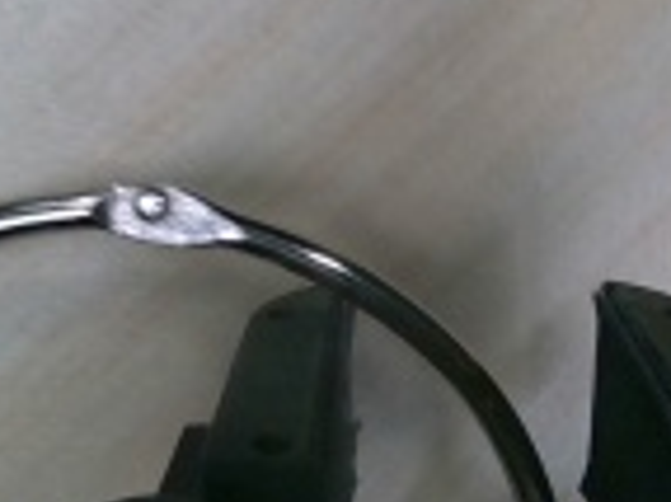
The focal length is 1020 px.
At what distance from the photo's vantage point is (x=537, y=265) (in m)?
0.117

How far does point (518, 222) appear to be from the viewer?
0.380 feet

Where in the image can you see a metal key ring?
[133,213]

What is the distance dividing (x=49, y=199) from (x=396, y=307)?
0.039m

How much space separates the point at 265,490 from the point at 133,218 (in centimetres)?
4.7

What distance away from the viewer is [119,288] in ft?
0.363

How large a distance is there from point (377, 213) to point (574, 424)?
36 millimetres

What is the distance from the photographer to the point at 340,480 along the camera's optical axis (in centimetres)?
7.9

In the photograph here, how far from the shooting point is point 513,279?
117mm

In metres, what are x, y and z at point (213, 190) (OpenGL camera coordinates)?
(-0.013, 0.006, -0.110)

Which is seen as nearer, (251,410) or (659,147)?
(251,410)

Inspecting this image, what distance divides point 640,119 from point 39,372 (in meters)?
0.073

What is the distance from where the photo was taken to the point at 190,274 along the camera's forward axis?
0.111 m

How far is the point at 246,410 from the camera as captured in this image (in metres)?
0.076

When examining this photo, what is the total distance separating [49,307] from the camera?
0.361 feet

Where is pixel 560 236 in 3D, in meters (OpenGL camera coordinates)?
(0.026, 0.002, -0.117)

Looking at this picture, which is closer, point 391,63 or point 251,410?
point 251,410
